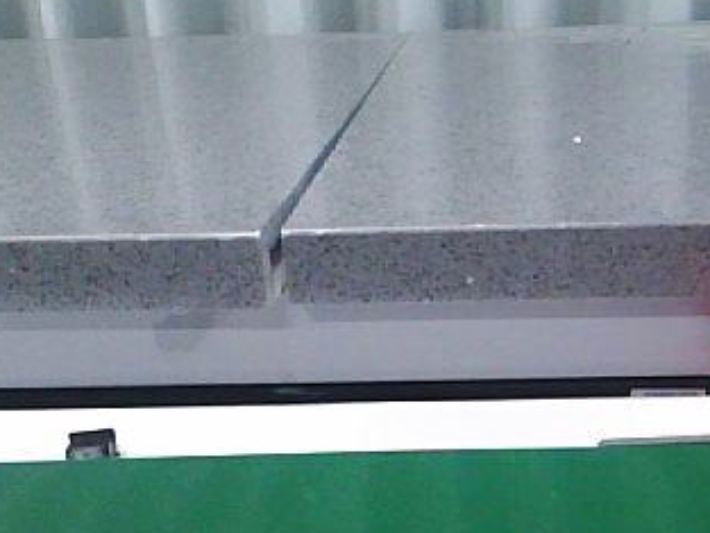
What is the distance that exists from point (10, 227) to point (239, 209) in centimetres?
11.0

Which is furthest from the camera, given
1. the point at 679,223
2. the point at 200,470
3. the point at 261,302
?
the point at 261,302

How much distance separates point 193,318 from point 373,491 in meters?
0.230

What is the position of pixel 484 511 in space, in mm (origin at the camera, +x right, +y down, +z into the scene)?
(41, 77, 347)

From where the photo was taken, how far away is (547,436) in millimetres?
525

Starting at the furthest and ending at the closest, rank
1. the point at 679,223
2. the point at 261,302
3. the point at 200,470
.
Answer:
the point at 261,302
the point at 679,223
the point at 200,470

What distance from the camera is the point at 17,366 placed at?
0.600 meters

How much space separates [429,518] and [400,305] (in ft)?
0.721

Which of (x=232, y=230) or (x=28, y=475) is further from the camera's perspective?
(x=232, y=230)

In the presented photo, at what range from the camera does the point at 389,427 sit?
0.547 metres

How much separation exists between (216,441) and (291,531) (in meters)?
0.210

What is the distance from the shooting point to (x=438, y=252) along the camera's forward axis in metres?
0.532

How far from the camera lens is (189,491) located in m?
0.374

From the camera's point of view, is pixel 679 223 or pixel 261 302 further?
pixel 261 302

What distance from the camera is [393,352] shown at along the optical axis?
573mm

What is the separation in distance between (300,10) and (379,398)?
55.5 centimetres

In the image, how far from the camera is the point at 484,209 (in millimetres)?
551

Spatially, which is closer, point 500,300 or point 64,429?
point 500,300

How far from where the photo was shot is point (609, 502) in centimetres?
34.4

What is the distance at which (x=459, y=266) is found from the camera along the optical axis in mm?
533

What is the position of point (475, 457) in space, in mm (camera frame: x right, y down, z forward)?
(41, 65, 378)

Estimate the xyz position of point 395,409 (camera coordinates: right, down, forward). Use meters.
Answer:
(0.020, 0.073, 0.564)

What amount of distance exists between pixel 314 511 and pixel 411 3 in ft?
2.574
